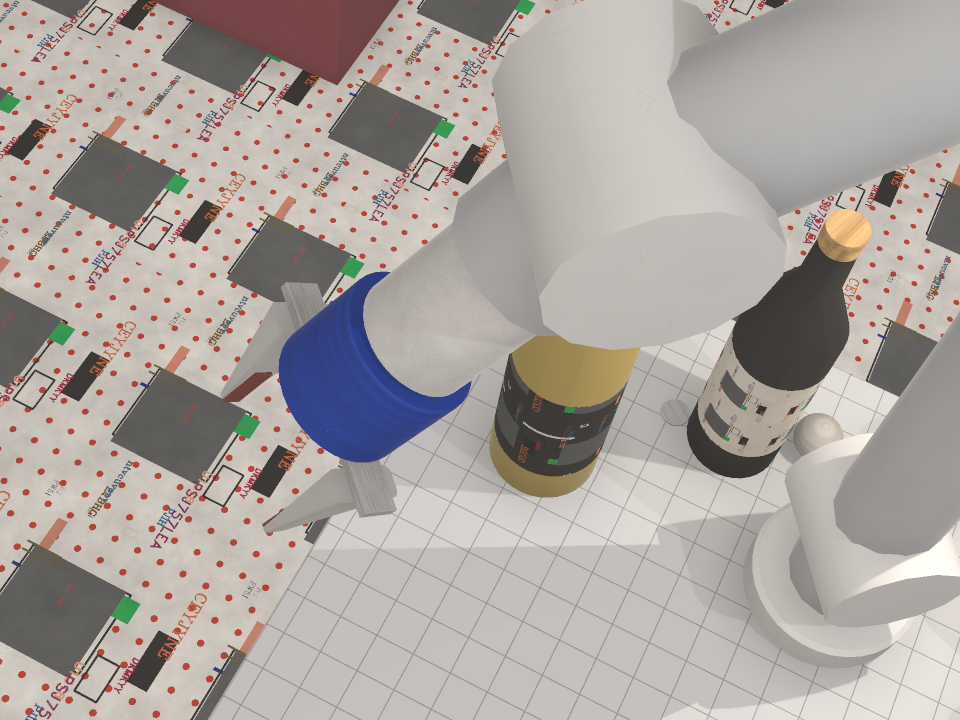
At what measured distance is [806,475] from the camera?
102.9cm

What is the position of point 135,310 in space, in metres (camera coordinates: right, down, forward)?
(-0.517, -0.074, 2.183)

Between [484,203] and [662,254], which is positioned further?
[484,203]

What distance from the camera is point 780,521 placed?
3.679ft

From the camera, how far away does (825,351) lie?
1011 mm

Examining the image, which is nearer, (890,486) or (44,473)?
(890,486)

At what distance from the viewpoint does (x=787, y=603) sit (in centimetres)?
108.9

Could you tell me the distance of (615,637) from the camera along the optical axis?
1.10 m

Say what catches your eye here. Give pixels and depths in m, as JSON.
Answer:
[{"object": "bottle", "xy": [778, 356], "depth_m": 1.013}]

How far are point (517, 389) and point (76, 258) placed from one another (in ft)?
4.44

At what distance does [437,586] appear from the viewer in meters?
1.10

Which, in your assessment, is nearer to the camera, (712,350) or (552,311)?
(552,311)

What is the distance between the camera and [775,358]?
101.5 cm

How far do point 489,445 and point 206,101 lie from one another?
1.40 m

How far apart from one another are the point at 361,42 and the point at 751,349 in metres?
1.56

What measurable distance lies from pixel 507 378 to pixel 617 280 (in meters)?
0.50

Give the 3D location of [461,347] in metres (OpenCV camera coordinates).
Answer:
(-0.008, -0.005, 0.639)

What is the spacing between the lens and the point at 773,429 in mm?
1100
